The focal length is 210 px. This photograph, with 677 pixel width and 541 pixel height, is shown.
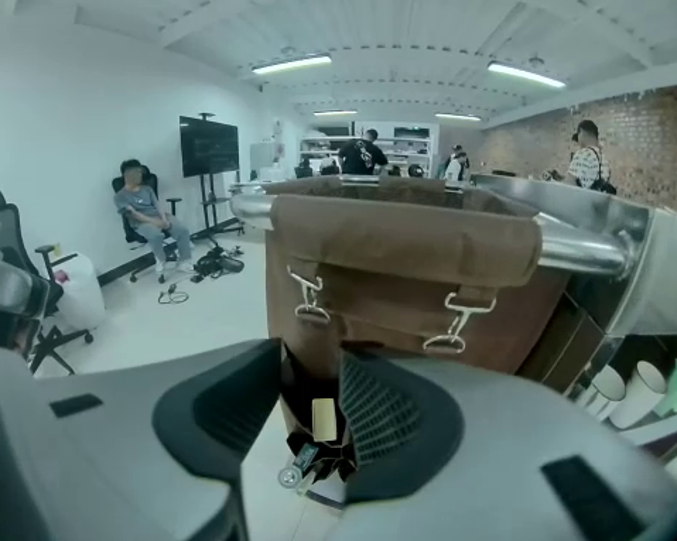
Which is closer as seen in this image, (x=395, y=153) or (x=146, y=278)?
(x=146, y=278)

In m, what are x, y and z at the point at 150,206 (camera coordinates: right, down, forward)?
(-2.027, -0.627, 1.697)

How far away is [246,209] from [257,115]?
446.8 cm

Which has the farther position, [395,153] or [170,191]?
[395,153]

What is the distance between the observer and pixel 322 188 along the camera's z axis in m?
0.38

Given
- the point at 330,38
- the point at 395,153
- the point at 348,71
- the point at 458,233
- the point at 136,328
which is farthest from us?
the point at 395,153

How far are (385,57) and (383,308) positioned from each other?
3.91m

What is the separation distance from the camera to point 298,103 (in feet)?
12.94

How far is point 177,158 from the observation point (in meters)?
2.09

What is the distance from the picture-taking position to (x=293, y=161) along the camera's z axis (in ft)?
13.86

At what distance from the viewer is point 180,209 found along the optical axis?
235.7cm

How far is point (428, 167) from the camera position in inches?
162.90

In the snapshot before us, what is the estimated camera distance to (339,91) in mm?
3462

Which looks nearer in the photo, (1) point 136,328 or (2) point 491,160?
(1) point 136,328

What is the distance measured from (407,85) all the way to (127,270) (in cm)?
543.7

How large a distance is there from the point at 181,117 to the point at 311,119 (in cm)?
333.4

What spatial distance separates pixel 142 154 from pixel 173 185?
58.8 cm

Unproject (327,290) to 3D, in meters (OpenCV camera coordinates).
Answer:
(-0.009, 0.017, 0.181)

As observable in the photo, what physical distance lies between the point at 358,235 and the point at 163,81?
347.8 centimetres

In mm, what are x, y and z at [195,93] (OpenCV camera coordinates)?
(-2002, -2496, 1965)

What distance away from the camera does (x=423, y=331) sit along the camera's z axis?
16.8cm

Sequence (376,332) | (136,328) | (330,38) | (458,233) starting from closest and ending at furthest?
(458,233) < (376,332) < (136,328) < (330,38)

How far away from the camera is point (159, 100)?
5.067 feet
